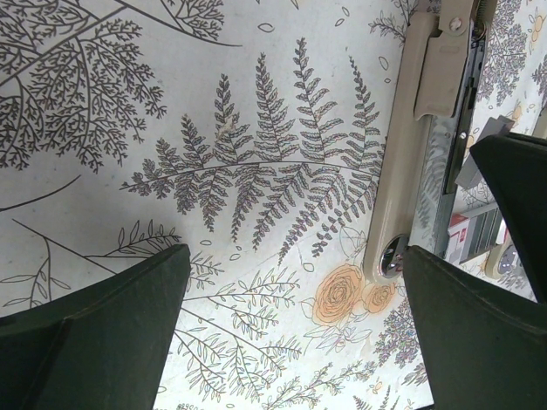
Left or right of the claw is the stapler near (427, 169)? right
if the hand moves 3 cm straight ahead, does it still fall short of the stapler near (427, 169) yes
